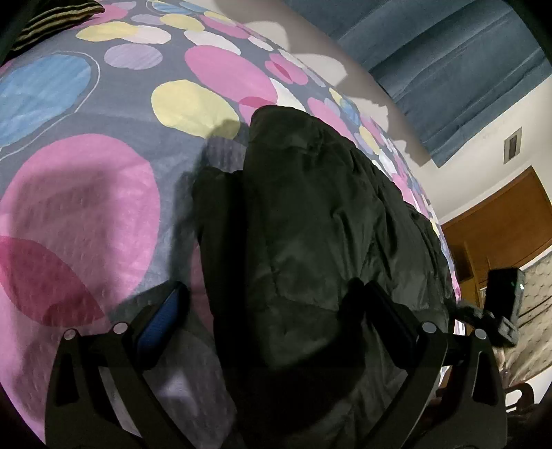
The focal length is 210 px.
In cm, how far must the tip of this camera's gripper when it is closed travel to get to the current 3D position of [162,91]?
19.2

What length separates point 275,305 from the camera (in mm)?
82

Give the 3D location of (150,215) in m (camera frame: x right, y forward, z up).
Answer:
(-0.068, 0.104, 0.005)

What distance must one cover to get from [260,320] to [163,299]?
0.044 m

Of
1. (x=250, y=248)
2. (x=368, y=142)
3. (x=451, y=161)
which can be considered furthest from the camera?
(x=451, y=161)

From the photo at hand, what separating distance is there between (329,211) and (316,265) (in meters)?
0.034

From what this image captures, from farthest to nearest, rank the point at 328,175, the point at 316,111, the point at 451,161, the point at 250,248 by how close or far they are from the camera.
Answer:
the point at 451,161, the point at 316,111, the point at 328,175, the point at 250,248

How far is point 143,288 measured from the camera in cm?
8.6

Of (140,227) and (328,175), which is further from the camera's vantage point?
(328,175)

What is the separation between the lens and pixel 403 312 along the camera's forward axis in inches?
2.99

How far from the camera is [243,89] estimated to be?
0.812 ft

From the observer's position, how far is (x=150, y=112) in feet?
0.437

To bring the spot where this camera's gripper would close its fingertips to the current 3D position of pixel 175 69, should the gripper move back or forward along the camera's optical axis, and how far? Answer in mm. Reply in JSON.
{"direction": "forward", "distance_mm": 45}

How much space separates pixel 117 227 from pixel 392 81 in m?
0.907

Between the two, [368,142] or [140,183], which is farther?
[368,142]

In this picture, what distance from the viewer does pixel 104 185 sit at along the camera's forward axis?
0.091 metres

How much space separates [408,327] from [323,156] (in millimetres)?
113

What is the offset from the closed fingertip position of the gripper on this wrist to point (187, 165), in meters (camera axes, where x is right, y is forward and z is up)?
(-0.059, 0.005, 0.075)

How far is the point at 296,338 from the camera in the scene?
7.8cm

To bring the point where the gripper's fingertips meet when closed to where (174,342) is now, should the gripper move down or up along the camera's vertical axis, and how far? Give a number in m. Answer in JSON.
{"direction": "down", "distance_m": 0.022}

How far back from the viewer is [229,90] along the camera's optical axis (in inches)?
8.84

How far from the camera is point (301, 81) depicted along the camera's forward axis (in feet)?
1.392

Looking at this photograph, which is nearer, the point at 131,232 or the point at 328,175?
the point at 131,232

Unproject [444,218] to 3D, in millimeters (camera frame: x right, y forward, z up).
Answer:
(2030, 1932, 62)

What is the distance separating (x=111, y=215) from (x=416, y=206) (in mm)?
793

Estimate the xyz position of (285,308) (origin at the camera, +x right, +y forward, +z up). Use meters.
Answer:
(0.005, 0.083, -0.035)

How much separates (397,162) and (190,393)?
0.895 metres
